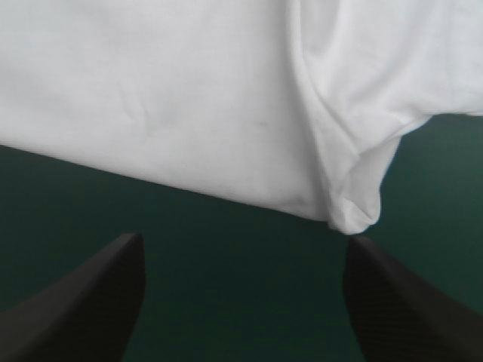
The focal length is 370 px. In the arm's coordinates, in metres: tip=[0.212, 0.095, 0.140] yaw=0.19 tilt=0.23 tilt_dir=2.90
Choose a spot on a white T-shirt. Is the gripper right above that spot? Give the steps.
White T-shirt: at (279, 105)
Where the gripper would land: (270, 198)
Gap right in the image ≈ 0.003 m
Gap up in the image ≈ 0.045 m
Image right, in the arm's axes = (cos(yaw), sin(yaw)) = (cos(0.19), sin(0.19)) = (0.982, 0.189)
Image up, in the arm's axes = (-sin(yaw), cos(yaw)) = (-0.189, 0.982)
Move = gap right × image right + gap up × image up = 0.003 × (0.982, 0.189) + 0.045 × (-0.189, 0.982) = (-0.006, 0.045) m
New position = tip + move = (0.212, 0.095) + (-0.006, 0.045) = (0.206, 0.140) m
Length of the move = √((-0.006)² + 0.045²) = 0.045 m
Lined up (within 0.02 m)? 0.045 ≥ 0.02, so no
